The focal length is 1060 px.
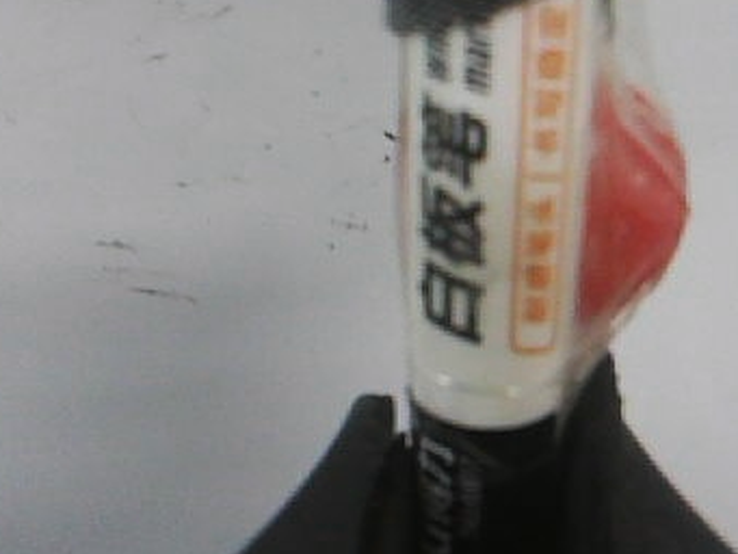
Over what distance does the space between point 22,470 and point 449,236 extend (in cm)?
20.2

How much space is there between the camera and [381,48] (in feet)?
0.610

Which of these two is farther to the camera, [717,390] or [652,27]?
[717,390]

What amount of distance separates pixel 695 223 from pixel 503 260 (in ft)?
0.415

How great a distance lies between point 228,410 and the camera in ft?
0.806

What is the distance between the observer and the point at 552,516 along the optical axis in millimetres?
101

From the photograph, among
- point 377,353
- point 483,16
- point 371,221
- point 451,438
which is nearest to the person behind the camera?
point 483,16

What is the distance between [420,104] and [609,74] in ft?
0.051

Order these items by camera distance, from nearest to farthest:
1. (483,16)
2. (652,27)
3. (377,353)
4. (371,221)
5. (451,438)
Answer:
(483,16) < (451,438) < (652,27) < (371,221) < (377,353)

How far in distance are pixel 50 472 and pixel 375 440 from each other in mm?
176

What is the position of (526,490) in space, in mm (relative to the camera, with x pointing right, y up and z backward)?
(15, -20, -99)

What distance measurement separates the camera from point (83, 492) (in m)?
0.267

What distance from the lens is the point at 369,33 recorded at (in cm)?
18.4

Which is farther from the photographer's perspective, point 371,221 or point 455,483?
point 371,221

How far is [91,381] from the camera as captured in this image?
0.802 feet

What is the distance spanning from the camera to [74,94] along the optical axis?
0.199 m

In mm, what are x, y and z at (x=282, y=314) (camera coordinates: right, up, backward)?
(-18, -8, -227)

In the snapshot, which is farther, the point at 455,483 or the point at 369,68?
the point at 369,68

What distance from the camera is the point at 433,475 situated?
0.331 ft

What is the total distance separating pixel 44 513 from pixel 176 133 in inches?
4.68

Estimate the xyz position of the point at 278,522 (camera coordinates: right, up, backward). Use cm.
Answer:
(-0.7, -2.0, -9.1)

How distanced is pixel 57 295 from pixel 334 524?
153mm

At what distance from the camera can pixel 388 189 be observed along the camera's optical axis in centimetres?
20.4
